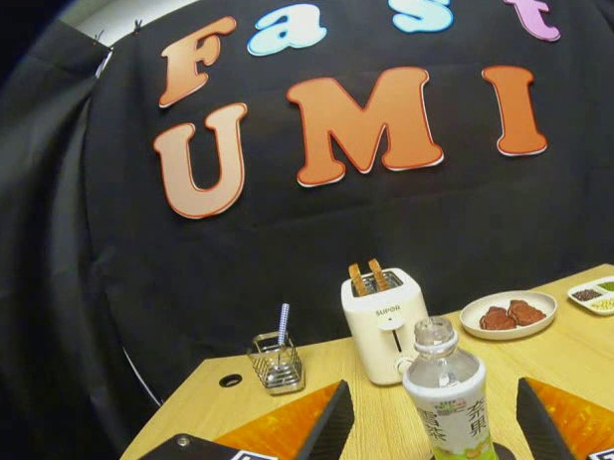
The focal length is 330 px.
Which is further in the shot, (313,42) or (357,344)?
(313,42)

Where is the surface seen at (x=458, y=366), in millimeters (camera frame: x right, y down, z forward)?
(79, 89, 153)

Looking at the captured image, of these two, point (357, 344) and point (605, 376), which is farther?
point (357, 344)

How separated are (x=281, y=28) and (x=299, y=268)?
2.395ft

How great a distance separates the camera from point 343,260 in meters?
0.708

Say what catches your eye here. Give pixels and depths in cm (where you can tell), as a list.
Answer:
- clear plastic bottle (450, 407)
- divided white dish (609, 293): 38.8 cm
- white toaster (385, 323): 39.6 cm
- metal wire holder (275, 362)

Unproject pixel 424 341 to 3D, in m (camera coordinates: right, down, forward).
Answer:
(0.063, 0.073, 0.166)

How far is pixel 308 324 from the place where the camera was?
0.728 meters

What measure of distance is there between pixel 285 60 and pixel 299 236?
1.675ft

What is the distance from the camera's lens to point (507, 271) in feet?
2.132

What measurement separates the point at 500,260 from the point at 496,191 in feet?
0.629

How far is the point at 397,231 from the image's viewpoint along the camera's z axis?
688 millimetres

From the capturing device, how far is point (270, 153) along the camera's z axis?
2.408 feet

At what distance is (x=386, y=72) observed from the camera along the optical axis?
68.6 centimetres

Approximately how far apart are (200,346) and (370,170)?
0.655 m

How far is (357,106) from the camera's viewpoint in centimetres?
69.9

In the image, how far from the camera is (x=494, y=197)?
0.653 meters

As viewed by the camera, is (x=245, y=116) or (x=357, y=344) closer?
(x=357, y=344)
